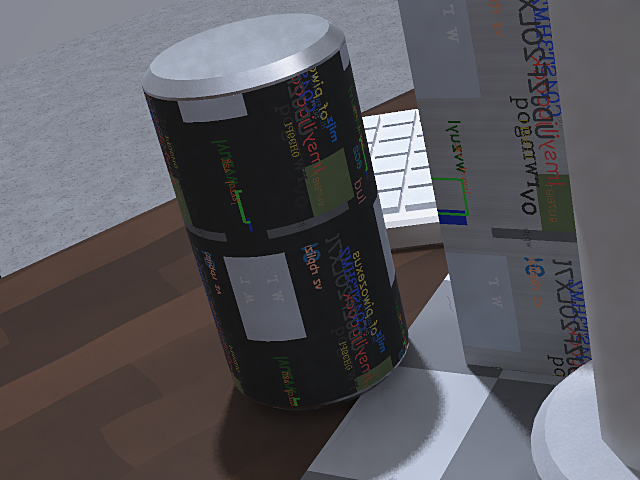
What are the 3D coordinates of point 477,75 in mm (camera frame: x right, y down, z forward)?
(46, -48, 312)

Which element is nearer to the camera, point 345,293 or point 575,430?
point 575,430

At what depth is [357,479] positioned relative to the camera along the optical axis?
13.00 inches

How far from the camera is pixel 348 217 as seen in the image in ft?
1.114

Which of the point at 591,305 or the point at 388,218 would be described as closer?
the point at 591,305

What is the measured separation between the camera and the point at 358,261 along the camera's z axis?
347 mm

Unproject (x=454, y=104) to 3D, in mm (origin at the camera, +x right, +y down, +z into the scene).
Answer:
(40, -41, 320)

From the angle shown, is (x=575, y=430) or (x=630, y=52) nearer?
(x=630, y=52)

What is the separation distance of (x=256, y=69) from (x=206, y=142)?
2.7 cm

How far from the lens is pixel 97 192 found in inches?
121.73

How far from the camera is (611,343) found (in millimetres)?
244

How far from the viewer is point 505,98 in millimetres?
311

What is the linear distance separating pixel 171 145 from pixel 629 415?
0.159m

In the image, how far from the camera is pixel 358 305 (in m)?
0.351

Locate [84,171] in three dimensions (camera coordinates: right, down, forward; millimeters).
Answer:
(-718, -209, 3269)

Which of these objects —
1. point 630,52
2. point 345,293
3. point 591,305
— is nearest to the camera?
point 630,52

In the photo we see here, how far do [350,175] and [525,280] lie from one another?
65 millimetres

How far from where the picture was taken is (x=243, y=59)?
0.323 meters

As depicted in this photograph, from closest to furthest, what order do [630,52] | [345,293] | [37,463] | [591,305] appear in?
[630,52] → [591,305] → [345,293] → [37,463]

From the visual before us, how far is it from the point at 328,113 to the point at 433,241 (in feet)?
0.465

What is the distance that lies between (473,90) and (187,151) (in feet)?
0.288

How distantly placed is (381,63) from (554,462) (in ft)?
11.022

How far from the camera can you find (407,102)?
2.014 feet
